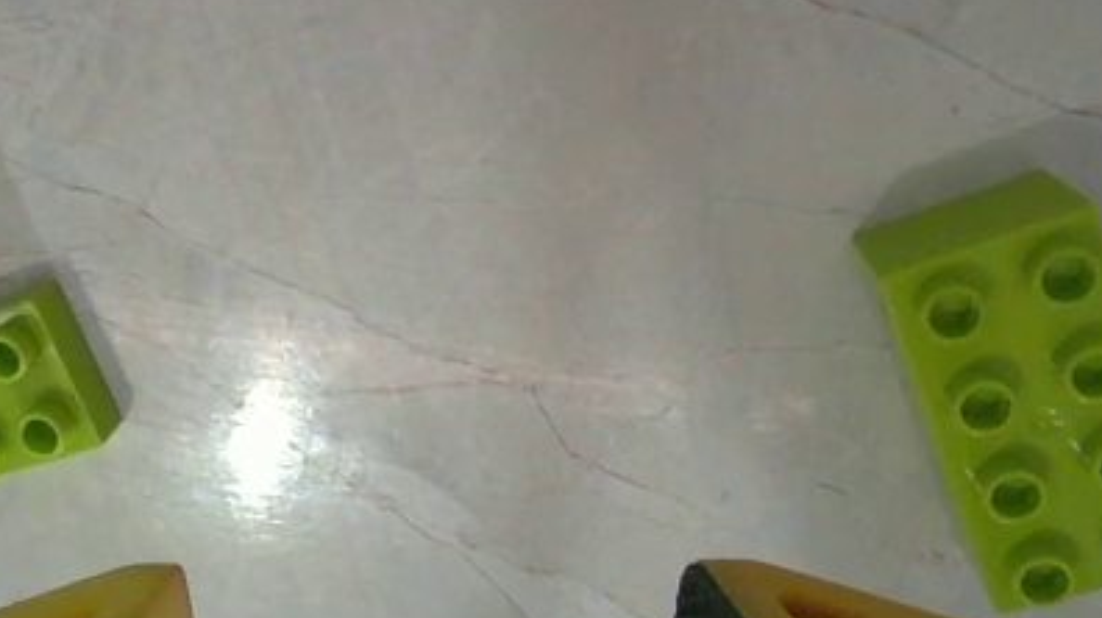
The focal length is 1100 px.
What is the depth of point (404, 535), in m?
0.21
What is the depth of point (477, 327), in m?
0.20
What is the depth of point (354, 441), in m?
0.21
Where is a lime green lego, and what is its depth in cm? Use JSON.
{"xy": [1003, 288], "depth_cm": 16.1}
